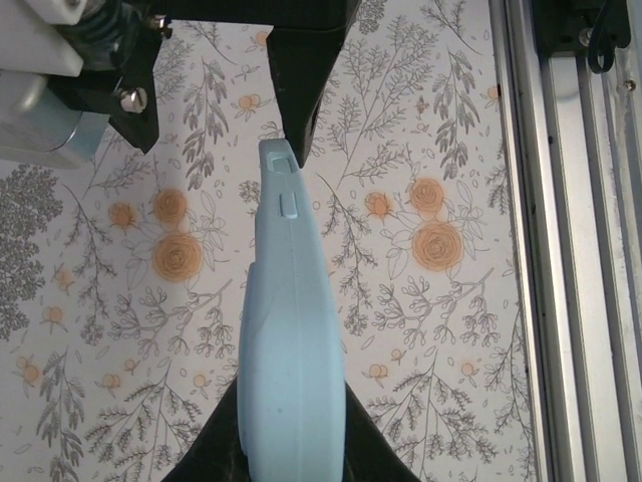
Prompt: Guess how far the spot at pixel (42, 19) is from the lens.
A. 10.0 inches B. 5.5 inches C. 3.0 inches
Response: C. 3.0 inches

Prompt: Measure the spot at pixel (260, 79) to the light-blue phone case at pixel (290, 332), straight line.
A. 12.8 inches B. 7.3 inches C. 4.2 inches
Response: A. 12.8 inches

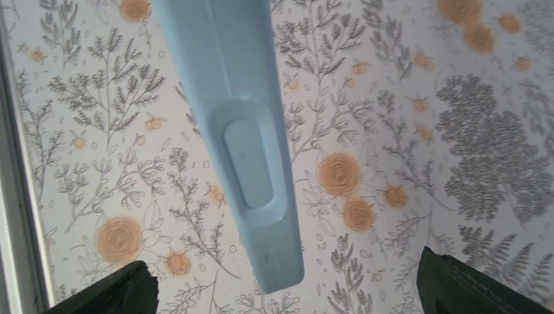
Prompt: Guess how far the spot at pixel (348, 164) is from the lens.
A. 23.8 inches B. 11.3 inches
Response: B. 11.3 inches

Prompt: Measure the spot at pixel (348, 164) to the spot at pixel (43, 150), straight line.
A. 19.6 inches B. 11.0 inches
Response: B. 11.0 inches

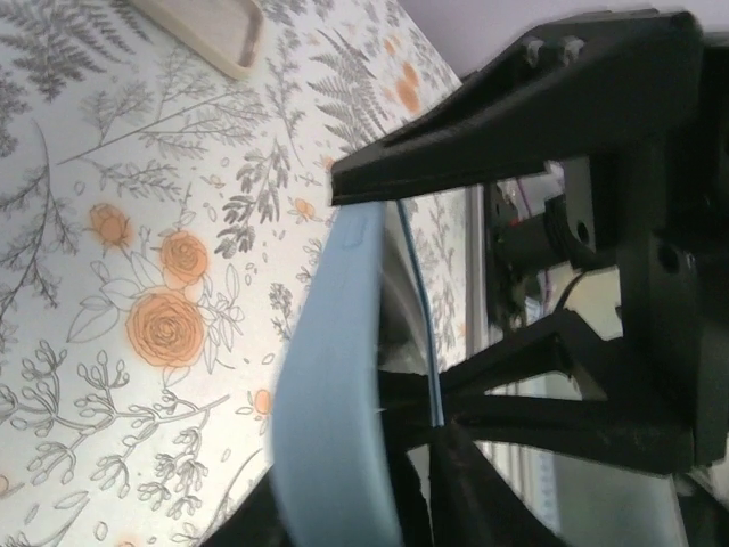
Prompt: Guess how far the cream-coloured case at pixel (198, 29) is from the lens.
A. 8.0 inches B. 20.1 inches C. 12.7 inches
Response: C. 12.7 inches

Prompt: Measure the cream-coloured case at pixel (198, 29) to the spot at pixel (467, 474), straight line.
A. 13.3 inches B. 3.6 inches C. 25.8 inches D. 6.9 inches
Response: A. 13.3 inches

